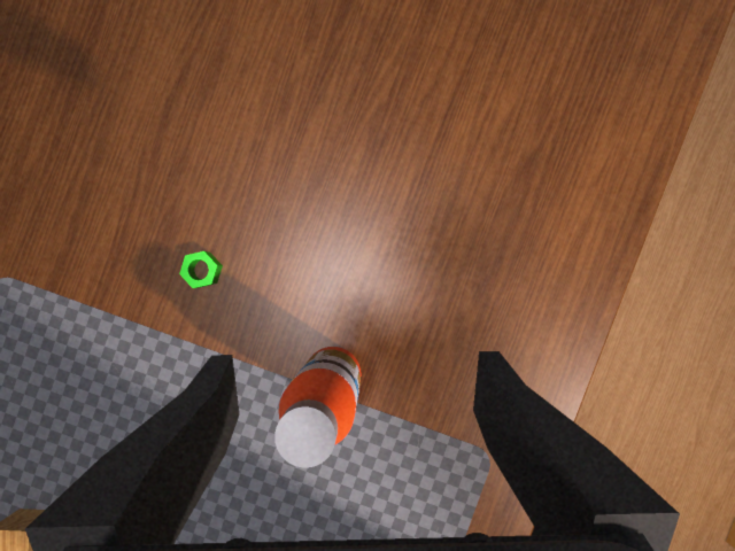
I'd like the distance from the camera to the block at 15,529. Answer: About 348 mm.
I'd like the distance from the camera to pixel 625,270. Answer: About 365 mm.
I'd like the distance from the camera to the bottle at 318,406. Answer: About 235 mm.
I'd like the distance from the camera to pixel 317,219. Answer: About 371 mm.
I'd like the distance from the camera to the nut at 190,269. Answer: About 364 mm.
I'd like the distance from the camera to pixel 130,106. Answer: About 373 mm.
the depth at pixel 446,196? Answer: About 368 mm.
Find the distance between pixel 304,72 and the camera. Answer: About 370 mm.
